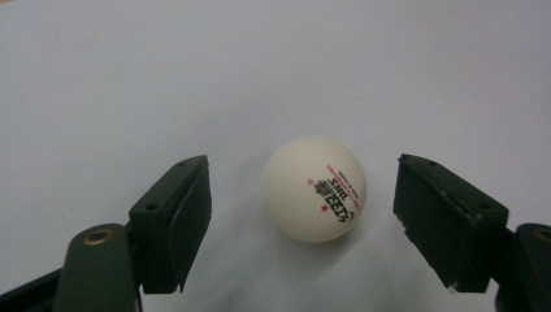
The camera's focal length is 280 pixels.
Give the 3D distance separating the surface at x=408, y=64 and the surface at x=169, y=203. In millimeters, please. 181 mm
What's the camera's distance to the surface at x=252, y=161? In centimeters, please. 13.9 cm
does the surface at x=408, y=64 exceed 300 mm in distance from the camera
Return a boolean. false
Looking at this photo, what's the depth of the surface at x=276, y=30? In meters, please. 0.204 m
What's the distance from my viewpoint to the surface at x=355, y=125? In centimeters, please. 15.5 cm
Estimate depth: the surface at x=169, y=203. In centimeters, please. 6.9 cm
